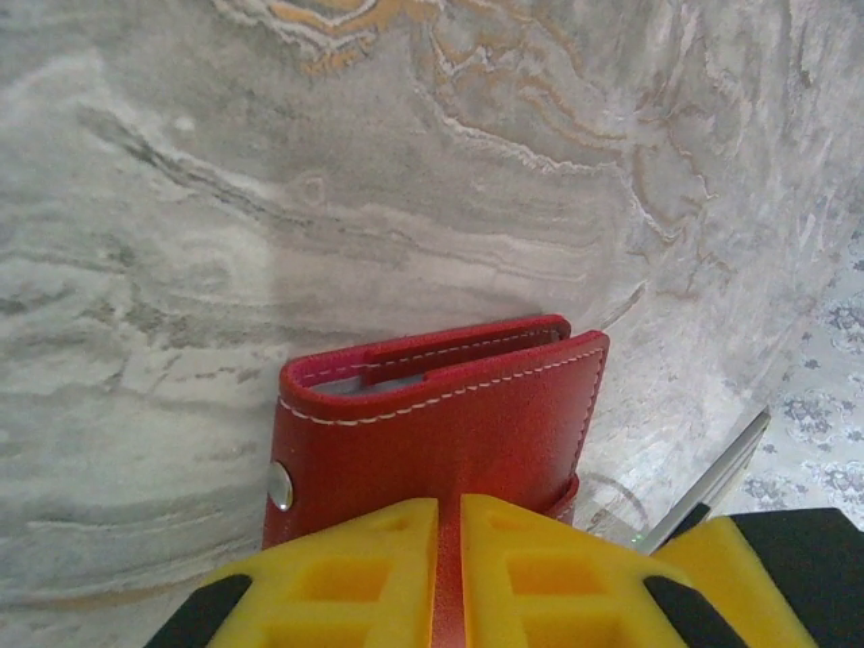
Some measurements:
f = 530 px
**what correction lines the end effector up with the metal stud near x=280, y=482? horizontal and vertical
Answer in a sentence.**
Adjust 2.4 cm to the left and 1.9 cm up.

